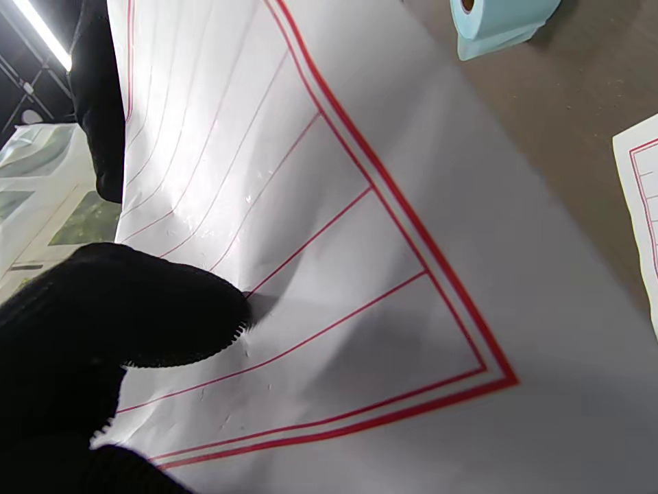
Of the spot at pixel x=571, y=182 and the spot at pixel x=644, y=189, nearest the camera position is the spot at pixel x=644, y=189.
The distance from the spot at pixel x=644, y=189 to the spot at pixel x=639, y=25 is 10.1 centimetres.
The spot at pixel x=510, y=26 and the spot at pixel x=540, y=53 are 4.4 centimetres apart.
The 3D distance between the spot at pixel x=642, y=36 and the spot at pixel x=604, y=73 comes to 3.9 centimetres.
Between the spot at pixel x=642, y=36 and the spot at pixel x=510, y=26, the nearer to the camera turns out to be the spot at pixel x=642, y=36.
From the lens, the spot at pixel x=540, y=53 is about 36.7 centimetres away.
